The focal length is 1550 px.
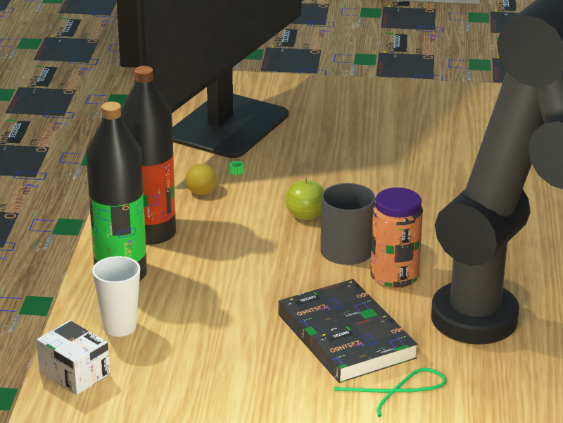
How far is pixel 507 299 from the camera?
8.114 ft

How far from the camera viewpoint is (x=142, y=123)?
8.362 feet

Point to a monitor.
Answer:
[207, 58]

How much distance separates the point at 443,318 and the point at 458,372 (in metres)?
0.104

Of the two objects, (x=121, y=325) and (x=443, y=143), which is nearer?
(x=121, y=325)

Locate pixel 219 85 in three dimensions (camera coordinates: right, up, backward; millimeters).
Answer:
(-119, 240, -2972)

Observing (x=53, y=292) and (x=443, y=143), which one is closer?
(x=443, y=143)

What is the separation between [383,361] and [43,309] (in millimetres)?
1569

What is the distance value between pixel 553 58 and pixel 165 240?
838 mm

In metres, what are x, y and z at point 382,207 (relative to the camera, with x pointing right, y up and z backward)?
(0.162, 0.006, -2.490)

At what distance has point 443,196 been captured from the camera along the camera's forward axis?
9.231 ft

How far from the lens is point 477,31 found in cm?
512.9

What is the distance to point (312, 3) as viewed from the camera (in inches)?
209.15

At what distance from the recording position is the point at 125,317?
2421 millimetres

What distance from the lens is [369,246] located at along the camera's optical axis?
2.621 m

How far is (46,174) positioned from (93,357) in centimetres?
205.8

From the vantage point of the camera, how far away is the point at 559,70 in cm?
212.5

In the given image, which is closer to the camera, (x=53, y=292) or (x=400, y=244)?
(x=400, y=244)
